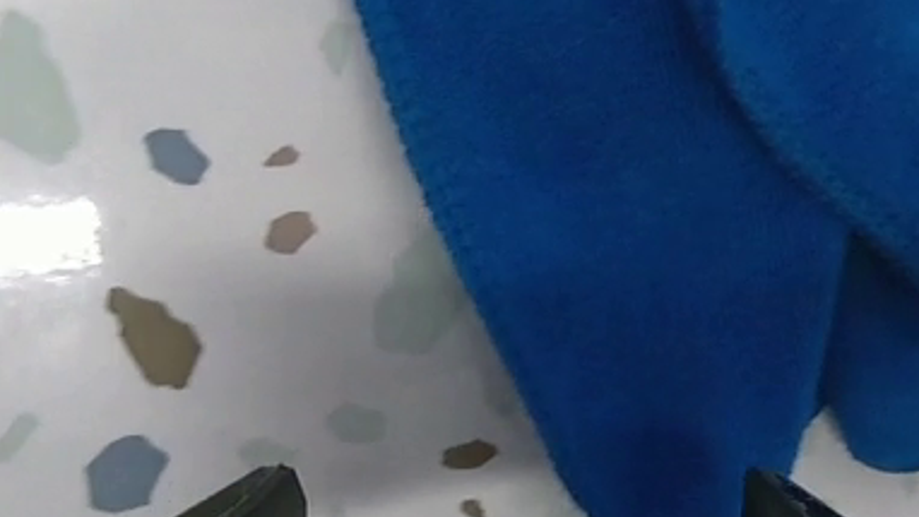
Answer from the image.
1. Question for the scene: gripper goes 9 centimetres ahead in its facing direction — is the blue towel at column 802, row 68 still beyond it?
No.
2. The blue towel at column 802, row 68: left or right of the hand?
right
